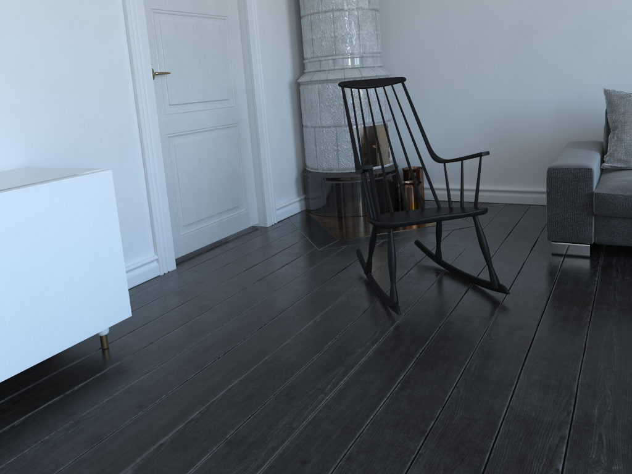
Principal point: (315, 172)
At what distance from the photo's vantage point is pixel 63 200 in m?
1.96

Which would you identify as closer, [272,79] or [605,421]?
[605,421]

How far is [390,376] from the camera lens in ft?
6.07

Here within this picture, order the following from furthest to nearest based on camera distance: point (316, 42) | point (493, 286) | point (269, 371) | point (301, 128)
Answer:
point (301, 128), point (316, 42), point (493, 286), point (269, 371)

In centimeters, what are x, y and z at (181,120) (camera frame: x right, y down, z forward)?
(-82, -31, 330)

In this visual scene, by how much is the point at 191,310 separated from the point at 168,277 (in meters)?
0.55

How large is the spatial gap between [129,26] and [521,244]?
2.48m

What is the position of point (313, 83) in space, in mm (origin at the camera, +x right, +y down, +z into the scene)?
(-16, -654, 4013)

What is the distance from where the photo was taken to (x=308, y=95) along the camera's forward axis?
407cm

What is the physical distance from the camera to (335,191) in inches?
159

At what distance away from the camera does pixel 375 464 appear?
4.71ft

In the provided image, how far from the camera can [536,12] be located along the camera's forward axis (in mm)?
3785

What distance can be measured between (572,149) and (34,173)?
220 inches

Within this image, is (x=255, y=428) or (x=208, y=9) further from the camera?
(x=208, y=9)

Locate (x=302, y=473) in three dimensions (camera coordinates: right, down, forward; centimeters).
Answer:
(-4, 79, 142)

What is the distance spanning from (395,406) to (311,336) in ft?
1.90

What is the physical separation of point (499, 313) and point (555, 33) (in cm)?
232

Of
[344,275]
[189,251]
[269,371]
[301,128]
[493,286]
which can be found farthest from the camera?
[301,128]

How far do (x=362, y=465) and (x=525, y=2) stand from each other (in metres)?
3.36

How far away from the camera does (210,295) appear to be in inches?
107

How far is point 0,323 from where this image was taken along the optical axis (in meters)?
1.77

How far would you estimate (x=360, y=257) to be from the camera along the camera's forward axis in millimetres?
2906

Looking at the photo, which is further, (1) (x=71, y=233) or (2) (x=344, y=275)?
(2) (x=344, y=275)
